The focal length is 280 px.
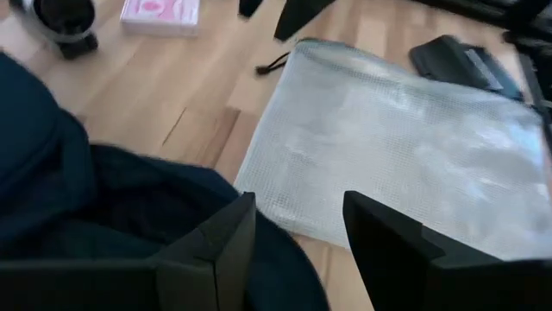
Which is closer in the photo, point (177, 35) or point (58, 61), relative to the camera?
point (58, 61)

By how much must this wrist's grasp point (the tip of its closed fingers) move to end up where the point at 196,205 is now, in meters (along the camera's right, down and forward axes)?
(-0.076, 0.019, 0.117)

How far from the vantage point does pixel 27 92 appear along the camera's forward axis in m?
0.19

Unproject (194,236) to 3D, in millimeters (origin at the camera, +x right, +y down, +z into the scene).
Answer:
(-20, 19, 68)

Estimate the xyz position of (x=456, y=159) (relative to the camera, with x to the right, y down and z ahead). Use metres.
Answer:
(0.207, 0.001, 0.321)

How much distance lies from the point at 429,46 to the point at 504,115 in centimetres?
14.4

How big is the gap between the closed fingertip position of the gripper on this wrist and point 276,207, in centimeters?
15.4

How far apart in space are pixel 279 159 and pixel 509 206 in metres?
0.26

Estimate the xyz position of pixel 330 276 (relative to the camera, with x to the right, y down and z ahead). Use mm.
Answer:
(45, 101, 239)

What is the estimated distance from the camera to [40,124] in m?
0.19

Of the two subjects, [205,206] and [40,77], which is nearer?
[205,206]

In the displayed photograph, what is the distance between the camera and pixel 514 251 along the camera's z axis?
0.912 ft

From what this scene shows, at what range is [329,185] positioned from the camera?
0.921ft

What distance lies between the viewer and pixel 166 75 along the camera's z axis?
1.071 ft

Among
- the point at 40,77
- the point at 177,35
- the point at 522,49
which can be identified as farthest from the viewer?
the point at 522,49

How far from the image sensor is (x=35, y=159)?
189 millimetres

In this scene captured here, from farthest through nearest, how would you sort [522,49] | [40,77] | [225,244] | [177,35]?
[522,49] > [177,35] > [40,77] > [225,244]

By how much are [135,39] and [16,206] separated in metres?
0.24

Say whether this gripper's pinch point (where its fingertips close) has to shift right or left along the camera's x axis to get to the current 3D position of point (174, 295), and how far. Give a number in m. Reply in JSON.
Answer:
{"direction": "left", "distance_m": 0.025}

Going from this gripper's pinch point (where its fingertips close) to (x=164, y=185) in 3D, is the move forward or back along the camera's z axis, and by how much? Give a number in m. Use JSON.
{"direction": "forward", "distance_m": 0.110}

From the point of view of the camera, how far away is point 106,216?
22.2cm

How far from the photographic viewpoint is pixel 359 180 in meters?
0.29

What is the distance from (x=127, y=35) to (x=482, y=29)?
591 mm

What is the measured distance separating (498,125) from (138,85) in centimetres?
43.3

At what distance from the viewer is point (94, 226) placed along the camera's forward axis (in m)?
0.21

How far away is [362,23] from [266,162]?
31.6 centimetres

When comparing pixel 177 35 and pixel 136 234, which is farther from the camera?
pixel 177 35
